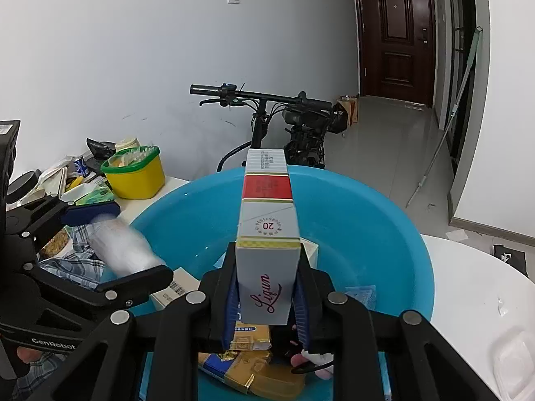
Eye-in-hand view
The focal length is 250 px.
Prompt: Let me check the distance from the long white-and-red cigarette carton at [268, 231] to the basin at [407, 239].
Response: about 0.207 meters

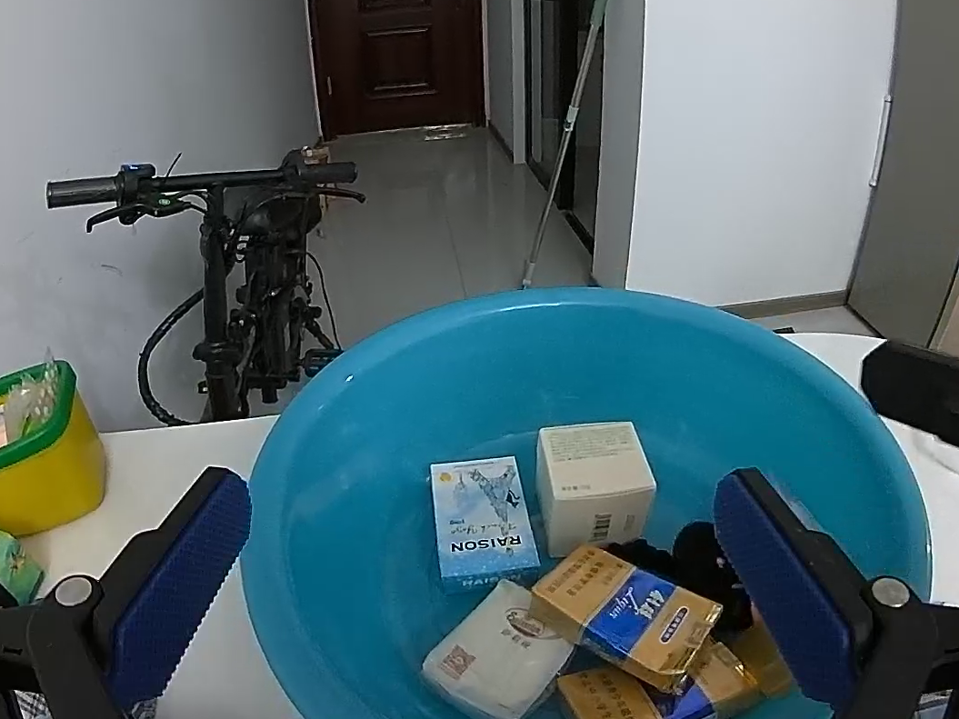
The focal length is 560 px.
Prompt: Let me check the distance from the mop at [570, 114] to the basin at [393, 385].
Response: about 1.417 meters

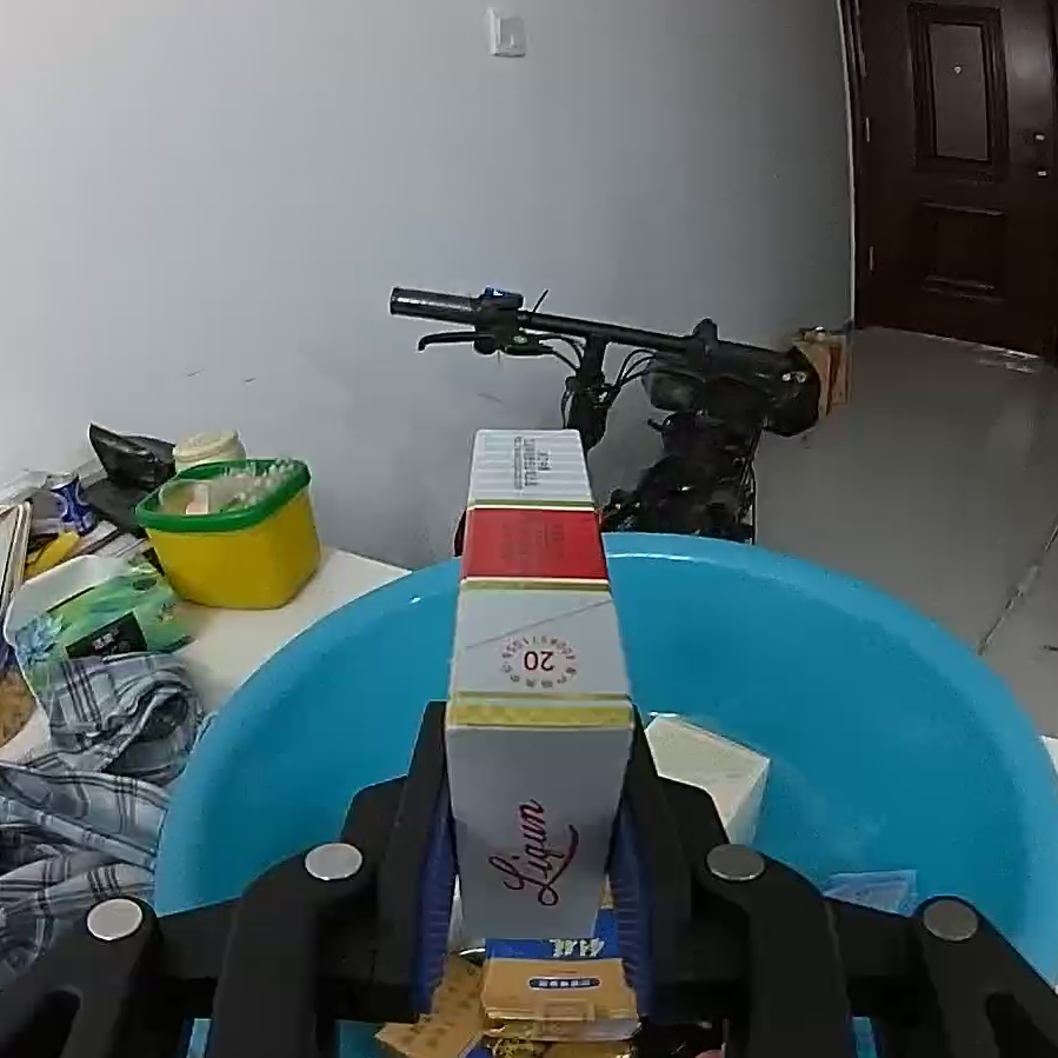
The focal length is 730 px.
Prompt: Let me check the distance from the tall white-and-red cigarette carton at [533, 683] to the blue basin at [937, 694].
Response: about 0.264 meters

